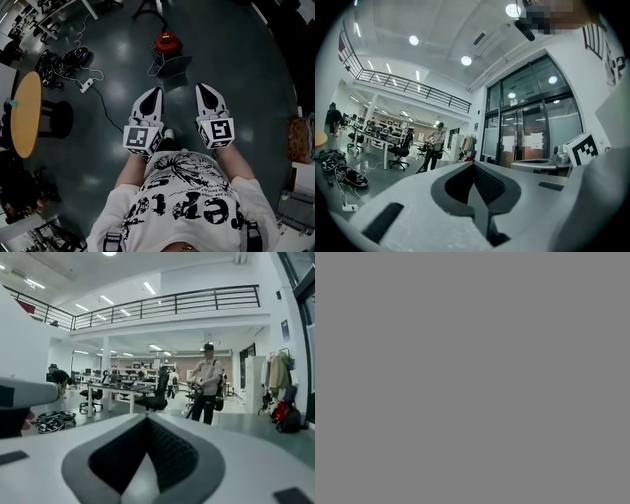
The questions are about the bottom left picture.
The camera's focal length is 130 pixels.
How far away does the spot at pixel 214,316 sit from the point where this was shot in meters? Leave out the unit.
3.39
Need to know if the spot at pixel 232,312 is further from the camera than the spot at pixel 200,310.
no
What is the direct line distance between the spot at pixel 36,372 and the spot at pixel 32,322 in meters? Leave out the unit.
1.56
